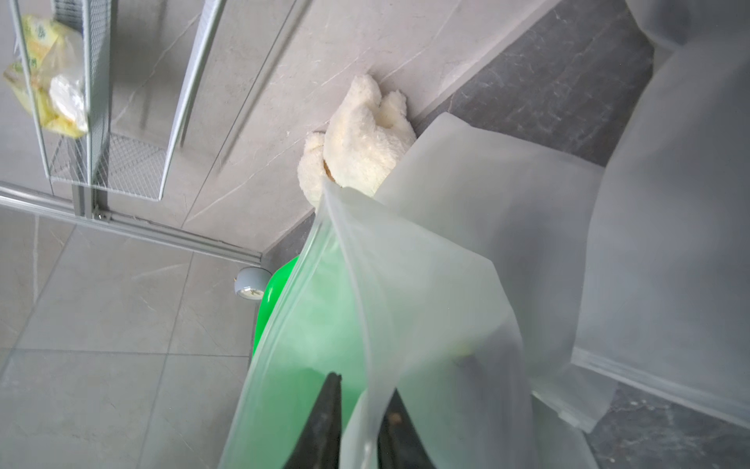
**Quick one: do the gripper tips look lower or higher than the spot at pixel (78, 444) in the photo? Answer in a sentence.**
In the photo, the gripper tips appear higher than the spot at pixel (78, 444).

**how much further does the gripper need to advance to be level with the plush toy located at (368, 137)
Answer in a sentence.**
Measured along the approach axis, the fingertips are short of the plush toy located at (368, 137) by 0.278 metres.

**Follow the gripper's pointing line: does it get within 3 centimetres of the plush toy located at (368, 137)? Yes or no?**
no

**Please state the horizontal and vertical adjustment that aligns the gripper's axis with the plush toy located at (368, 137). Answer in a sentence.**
In the gripper frame, pointing the fingers straight at the plush toy located at (368, 137) calls for a shift of 0.006 metres right and 0.043 metres up.

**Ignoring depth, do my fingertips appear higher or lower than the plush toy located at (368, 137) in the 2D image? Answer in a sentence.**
The fingertips are lower in the 2D image.

